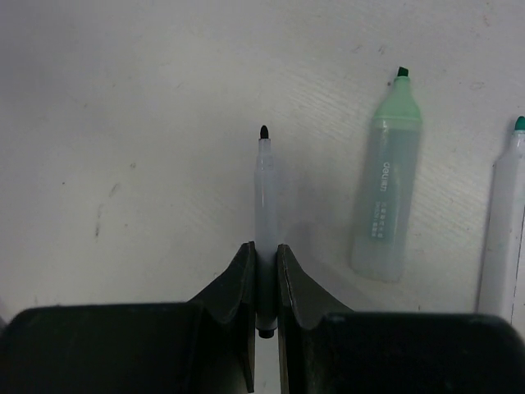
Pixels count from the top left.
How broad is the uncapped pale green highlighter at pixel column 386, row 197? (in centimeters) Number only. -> 2.4
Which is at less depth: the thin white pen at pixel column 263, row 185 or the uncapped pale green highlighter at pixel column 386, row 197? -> thin white pen
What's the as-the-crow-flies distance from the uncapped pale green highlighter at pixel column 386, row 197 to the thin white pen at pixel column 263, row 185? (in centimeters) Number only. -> 6.6
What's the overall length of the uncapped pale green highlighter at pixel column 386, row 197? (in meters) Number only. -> 0.105
